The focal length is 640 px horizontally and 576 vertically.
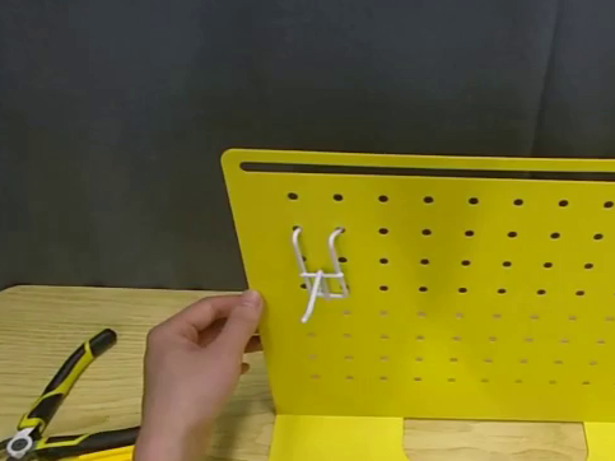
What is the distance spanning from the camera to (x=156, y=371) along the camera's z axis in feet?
1.284

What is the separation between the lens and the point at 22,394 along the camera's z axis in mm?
567

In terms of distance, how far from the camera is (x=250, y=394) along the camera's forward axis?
1.786 feet

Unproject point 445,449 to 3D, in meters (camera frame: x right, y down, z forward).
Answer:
(0.107, 0.189, 0.473)

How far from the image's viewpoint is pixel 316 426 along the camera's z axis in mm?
503

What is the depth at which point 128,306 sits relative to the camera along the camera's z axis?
2.121 ft

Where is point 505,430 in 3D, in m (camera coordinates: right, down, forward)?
(0.158, 0.178, 0.483)

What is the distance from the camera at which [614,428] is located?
47.2 centimetres

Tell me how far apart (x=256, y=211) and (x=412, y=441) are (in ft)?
0.803

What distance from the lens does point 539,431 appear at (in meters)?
0.479

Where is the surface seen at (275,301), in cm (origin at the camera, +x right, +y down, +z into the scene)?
(-2.1, 5.3, 43.5)

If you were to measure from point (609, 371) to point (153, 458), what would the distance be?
319mm

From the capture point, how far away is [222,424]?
20.40 inches

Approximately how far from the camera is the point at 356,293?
416 mm

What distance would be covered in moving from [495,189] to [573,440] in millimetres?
260
